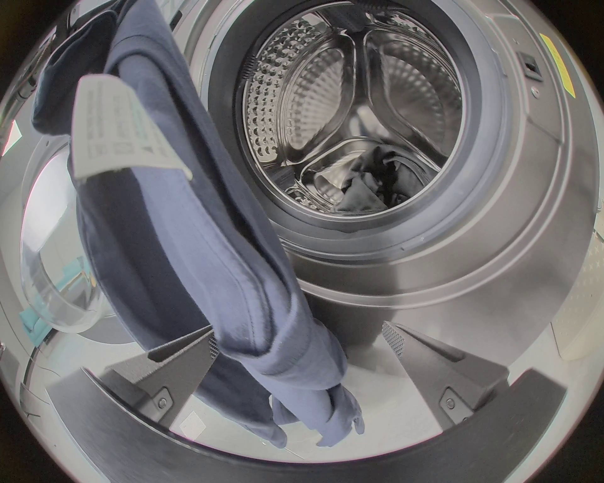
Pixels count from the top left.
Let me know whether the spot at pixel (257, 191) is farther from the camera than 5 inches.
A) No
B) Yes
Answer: B)
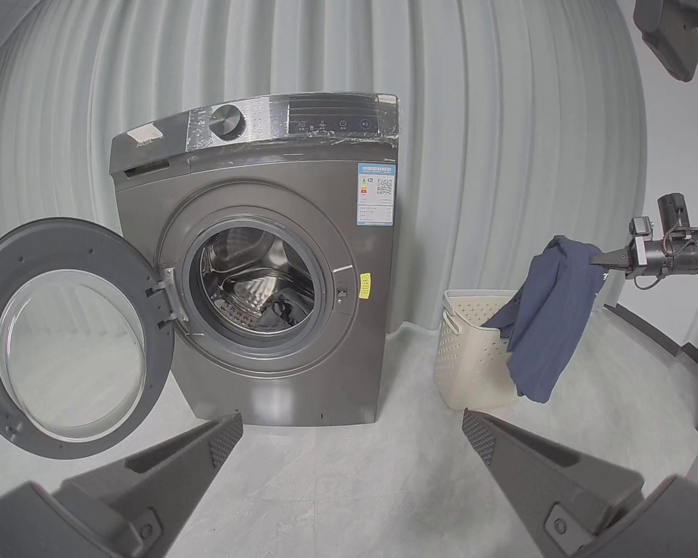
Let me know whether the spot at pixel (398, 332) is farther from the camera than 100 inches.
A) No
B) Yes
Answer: A)
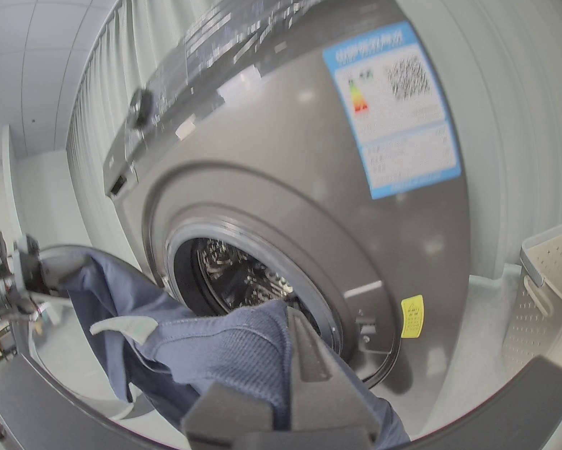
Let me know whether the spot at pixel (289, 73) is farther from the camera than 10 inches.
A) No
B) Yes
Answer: A)
